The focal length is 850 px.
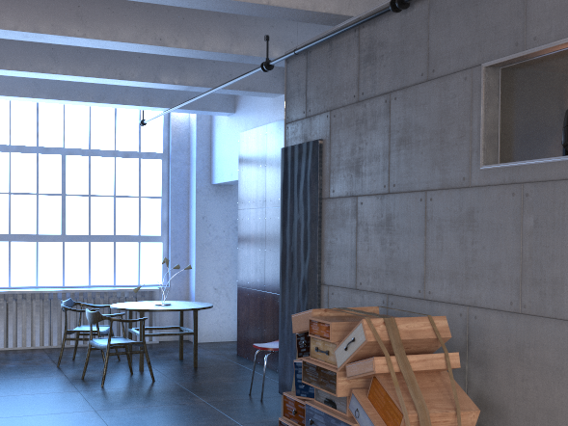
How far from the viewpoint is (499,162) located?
484cm

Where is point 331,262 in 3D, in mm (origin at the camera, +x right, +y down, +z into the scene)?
(376, 394, 6744)

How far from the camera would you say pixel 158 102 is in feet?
39.8

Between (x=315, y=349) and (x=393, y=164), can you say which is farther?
(x=393, y=164)

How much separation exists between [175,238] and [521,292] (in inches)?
387

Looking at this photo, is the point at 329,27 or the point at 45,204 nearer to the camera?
the point at 329,27

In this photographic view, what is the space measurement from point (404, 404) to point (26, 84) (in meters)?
8.67

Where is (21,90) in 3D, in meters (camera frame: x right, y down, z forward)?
(-3.39, -1.58, 11.48)

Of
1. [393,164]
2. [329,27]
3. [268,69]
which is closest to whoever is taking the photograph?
[393,164]

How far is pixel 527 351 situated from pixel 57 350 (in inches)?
374

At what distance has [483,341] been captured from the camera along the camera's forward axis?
476cm

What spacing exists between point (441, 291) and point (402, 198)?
30.7 inches

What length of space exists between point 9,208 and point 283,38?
626 cm

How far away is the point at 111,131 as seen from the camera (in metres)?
13.6

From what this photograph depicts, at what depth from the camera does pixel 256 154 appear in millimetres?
11554

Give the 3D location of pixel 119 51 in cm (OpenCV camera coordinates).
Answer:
(-186, -182, 998)

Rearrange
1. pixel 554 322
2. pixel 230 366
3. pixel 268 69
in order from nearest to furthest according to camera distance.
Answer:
pixel 554 322 → pixel 268 69 → pixel 230 366

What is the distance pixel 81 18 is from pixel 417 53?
359 cm

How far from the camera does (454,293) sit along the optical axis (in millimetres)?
5058

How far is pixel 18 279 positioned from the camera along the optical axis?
1306 centimetres

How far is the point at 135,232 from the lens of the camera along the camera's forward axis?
13.7 metres

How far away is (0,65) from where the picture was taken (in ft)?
31.2
